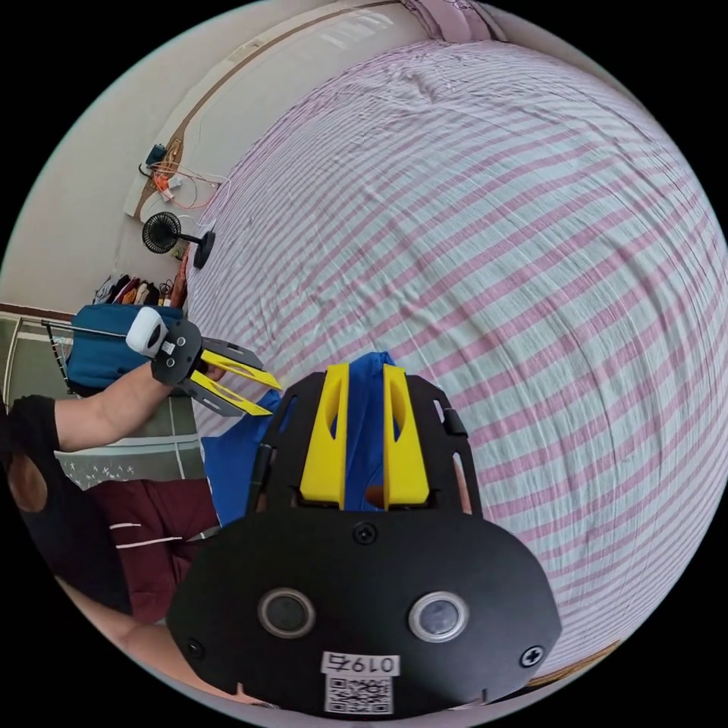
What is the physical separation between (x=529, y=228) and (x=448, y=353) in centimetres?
19.5

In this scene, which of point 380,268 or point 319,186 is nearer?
point 380,268

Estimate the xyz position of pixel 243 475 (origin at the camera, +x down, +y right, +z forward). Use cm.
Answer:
(27.7, -31.6, 45.6)

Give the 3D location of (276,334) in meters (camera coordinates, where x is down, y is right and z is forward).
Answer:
(-0.072, -0.189, 0.426)

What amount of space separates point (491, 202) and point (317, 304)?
32.4 centimetres

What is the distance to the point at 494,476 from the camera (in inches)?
7.39

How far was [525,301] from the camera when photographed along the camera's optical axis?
0.188 metres

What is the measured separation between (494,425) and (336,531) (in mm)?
211

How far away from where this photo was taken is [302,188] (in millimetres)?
432

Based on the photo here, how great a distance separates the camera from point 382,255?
297 mm

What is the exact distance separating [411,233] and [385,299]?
10.7cm

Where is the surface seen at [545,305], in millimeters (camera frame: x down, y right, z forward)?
(-67, 194, 173)

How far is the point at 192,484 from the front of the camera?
0.630 m

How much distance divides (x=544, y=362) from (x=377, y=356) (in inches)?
7.85

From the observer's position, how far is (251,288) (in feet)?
1.671

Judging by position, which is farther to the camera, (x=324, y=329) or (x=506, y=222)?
(x=324, y=329)

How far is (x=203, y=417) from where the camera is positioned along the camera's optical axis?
661mm

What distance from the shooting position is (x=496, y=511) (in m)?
0.178

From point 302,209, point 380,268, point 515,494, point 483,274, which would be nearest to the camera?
point 515,494

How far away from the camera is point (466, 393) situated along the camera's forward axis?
22.1cm

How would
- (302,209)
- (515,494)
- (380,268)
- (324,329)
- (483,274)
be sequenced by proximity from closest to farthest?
(515,494), (483,274), (380,268), (324,329), (302,209)

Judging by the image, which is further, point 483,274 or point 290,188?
point 290,188

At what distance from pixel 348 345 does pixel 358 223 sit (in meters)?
0.220
